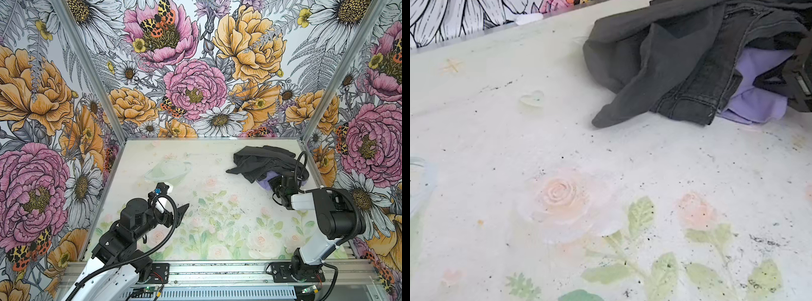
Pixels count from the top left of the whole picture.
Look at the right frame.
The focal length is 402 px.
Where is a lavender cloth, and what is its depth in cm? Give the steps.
Position in the image: (753, 98)
Edges: (751, 125), (758, 48)
Size in pixels = sqrt((758 - 751)**2 + (125 - 48)**2) = 77 px
Physical size ~ 10.2 cm
Depth = focal length * physical size / size in pixels = 402 * 10.2 / 77 = 53.3 cm
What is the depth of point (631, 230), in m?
0.420
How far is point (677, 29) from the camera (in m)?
0.560
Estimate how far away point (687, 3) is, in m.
0.574
